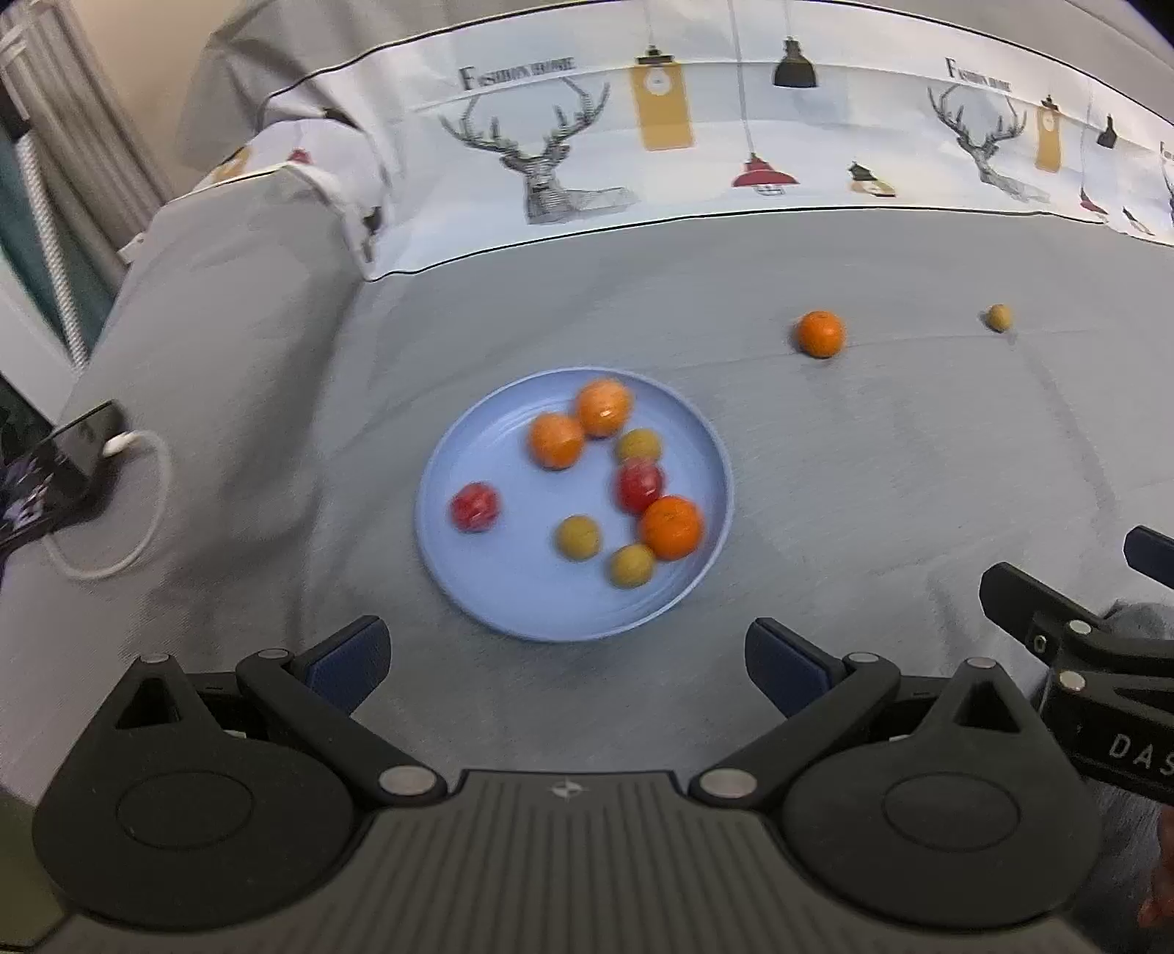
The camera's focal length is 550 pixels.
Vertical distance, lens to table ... 31.1 cm
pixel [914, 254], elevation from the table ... 0.0 cm
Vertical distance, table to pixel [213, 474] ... 12.0 cm
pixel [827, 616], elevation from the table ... 0.0 cm
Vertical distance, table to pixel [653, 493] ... 2.0 cm
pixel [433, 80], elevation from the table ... 16.3 cm
